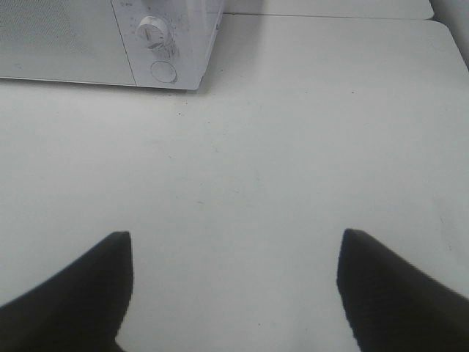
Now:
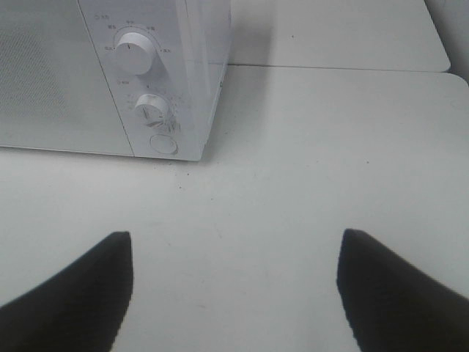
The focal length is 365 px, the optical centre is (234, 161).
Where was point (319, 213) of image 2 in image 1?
[307, 133]
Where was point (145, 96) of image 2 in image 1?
[147, 18]
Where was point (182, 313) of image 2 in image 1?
[181, 210]
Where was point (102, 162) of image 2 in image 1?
[105, 94]
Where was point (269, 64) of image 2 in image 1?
[263, 13]
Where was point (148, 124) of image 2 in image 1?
[149, 46]
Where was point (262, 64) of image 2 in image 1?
[257, 13]
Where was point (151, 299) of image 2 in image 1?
[153, 200]
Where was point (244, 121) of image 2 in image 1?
[239, 60]
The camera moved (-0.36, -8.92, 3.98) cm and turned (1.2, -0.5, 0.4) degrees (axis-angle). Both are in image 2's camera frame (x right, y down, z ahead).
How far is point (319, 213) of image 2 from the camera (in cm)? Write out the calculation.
Same point in image 1: (307, 133)
Lens distortion: small
Corrected for the turn = (307, 133) rotated by (-1.2, 0.5, -0.4) degrees = (310, 140)
Disparity in y = 140 − 213 = -73 px
Pixels from centre = 140 − 161 = -21 px
Depth = (focal length × move down − pixels from centre × move ahead) ÷ disparity = (365 × (-8.92) − (-21) × 3.98) ÷ (-73) = (-3255.8 − (-83.58)) ÷ (-73) = -3172.22 ÷ (-73) = 43.5 cm
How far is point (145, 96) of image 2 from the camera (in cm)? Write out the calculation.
Same point in image 1: (147, 18)
Lens distortion: small
Corrected for the turn = (147, 18) rotated by (-1.2, 0.5, -0.4) degrees = (150, 28)
Disparity in y = 28 − 96 = -68 px
Pixels from centre = 28 − 161 = -133 px
Depth = (focal length × move down − pixels from centre × move ahead) ÷ disparity = (365 × (-8.92) − (-133) × 3.98) ÷ (-68) = (-3255.8 − (-529.34)) ÷ (-68) = -2726.46 ÷ (-68) = 40.1 cm
